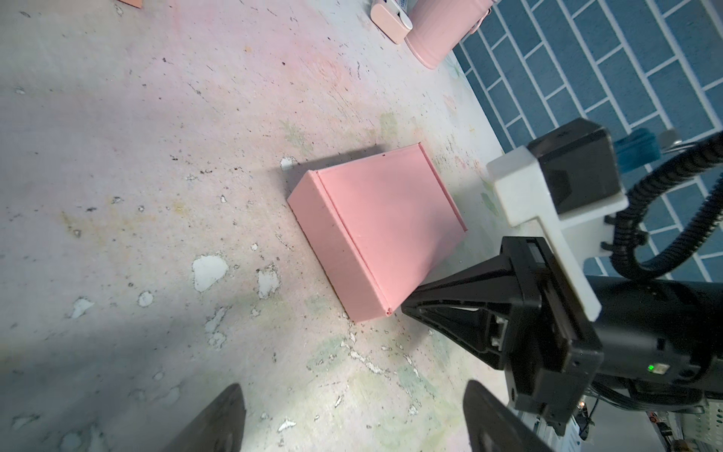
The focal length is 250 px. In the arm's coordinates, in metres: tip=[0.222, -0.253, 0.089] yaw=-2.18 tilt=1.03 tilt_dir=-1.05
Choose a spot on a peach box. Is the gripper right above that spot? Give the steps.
Peach box: at (375, 209)
Where the gripper would land: (270, 386)
Gap right in the image ≈ 0.051 m
Gap up in the image ≈ 0.111 m
Image right, in the arm's axes = (cos(yaw), sin(yaw)) = (cos(-2.18), sin(-2.18)) = (-0.572, -0.820)
Image up, in the arm's axes = (-sin(yaw), cos(yaw)) = (0.820, -0.572)
Move = gap right * image right + gap up * image up = 0.051 * (-0.572, -0.820) + 0.111 * (0.820, -0.572) = (0.062, -0.105) m
New position = tip + move = (0.222, -0.253) + (0.062, -0.105) = (0.284, -0.358) m
Distance to move = sqrt(0.062^2 + (-0.105)^2) = 0.122 m
Lined up (within 0.02 m)? 0.122 >= 0.02, so no
